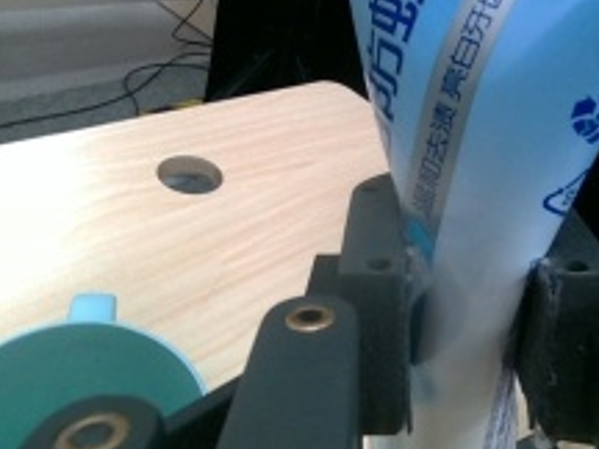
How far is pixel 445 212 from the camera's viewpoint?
3.03 inches

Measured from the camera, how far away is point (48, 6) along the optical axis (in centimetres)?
155.6

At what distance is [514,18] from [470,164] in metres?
0.019

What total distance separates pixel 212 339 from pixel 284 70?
1.338 metres

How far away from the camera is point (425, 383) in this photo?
91 mm

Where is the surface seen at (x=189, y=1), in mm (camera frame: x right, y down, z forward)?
(-355, -739, 2013)

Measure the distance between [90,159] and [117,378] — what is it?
0.866 feet

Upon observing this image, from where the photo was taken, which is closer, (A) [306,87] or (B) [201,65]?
(A) [306,87]

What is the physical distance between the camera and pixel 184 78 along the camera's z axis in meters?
1.993

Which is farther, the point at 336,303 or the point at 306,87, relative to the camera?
the point at 306,87

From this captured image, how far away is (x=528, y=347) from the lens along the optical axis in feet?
0.272

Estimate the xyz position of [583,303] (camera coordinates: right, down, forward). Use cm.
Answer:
(3.7, 1.0, 7.4)

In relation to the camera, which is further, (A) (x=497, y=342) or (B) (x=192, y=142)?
(B) (x=192, y=142)

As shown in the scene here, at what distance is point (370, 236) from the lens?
0.086 meters

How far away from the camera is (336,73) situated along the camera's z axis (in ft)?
5.290

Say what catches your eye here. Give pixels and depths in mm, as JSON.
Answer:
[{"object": "teal cup", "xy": [18, 408], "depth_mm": 243}, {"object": "tube", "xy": [503, 78], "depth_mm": 64}]

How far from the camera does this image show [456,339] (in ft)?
0.281

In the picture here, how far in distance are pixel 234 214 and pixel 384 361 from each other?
39.0 cm
